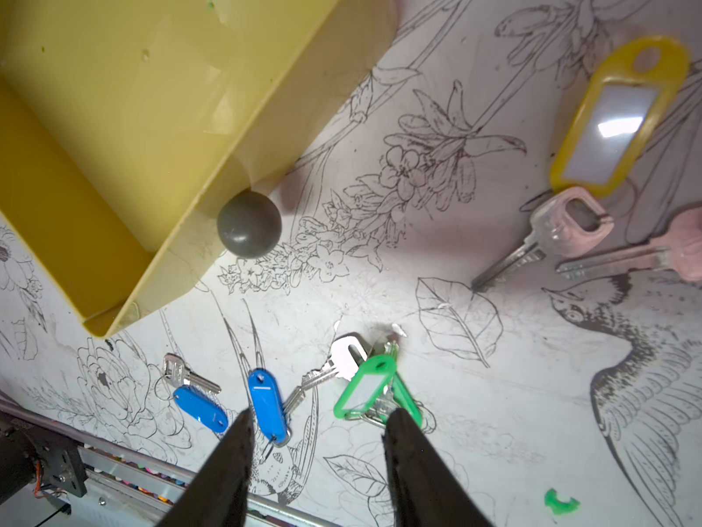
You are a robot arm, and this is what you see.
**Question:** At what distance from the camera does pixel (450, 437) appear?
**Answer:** 16.6cm

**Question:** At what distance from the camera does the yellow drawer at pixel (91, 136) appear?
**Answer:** 17.5cm

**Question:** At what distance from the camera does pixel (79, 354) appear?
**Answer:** 25.9cm

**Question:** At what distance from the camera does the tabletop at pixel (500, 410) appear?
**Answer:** 15.4cm

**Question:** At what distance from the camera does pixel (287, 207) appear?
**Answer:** 15.7cm

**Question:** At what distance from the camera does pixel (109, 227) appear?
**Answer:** 18.4cm

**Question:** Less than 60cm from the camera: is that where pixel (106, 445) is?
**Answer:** yes

